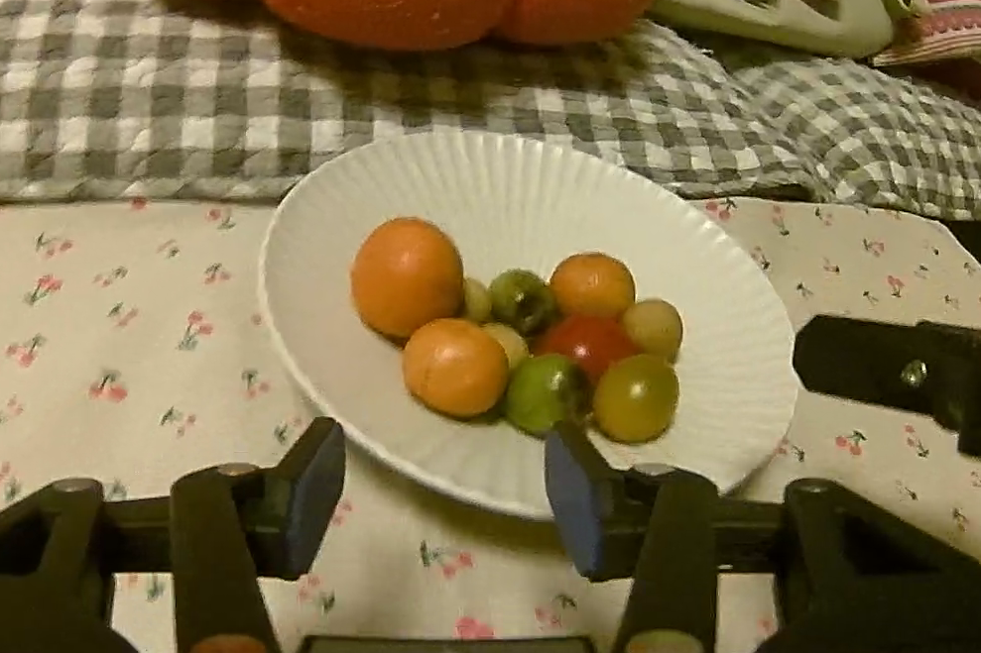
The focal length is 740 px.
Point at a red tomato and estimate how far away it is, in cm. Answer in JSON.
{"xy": [595, 341], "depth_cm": 26.1}
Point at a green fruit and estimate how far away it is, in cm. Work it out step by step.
Pixel: (546, 390)
Opposite edges: (504, 409), (585, 377)
Size in pixels = sqrt((585 - 504)**2 + (409 - 377)**2) = 87 px
Real size ~ 2.9 cm
Depth = focal length * real size / size in pixels = 740 * 2.9 / 87 = 24.7 cm
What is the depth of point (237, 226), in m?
0.324
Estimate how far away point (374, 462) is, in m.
0.243
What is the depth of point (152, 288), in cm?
28.6
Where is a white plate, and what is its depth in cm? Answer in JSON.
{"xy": [518, 202], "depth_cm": 34.1}
